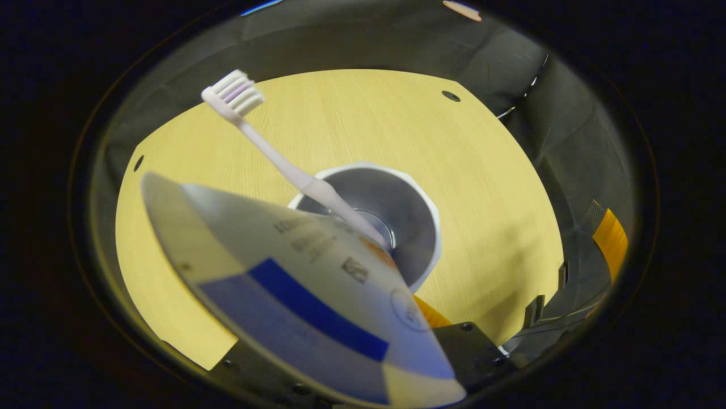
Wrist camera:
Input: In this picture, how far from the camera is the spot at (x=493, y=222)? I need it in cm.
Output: 27.0 cm
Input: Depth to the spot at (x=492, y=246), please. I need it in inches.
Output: 10.0 in
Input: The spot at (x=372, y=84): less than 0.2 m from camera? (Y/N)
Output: N
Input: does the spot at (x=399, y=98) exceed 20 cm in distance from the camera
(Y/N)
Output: Y
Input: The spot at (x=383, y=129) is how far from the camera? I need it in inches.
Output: 11.7 in
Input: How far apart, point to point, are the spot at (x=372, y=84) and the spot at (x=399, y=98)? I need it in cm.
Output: 8.3 cm
